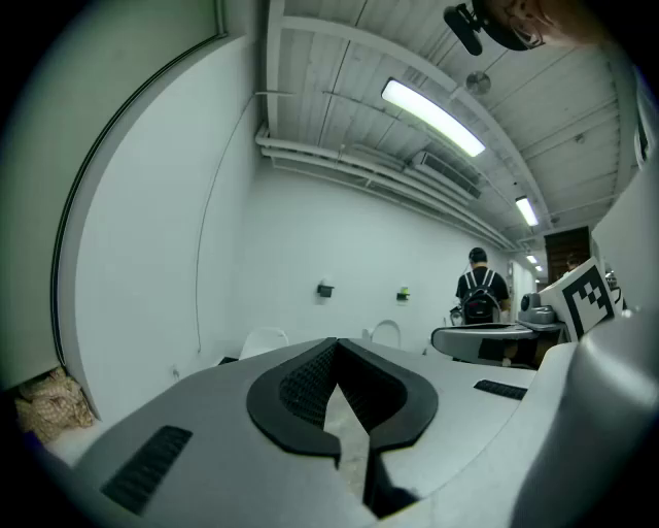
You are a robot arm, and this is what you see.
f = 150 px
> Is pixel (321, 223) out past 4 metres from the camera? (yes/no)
No
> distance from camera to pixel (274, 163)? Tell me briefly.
The camera is 1.76 metres from pixel (274, 163).
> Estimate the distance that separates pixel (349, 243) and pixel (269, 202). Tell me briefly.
approx 1.15 metres
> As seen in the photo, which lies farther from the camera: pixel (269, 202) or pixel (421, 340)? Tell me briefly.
Pixel (421, 340) is the more distant one.
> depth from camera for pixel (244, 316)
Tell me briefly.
About 1.59 metres from the camera.
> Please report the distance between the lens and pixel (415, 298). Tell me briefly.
Estimated at 2.22 metres.
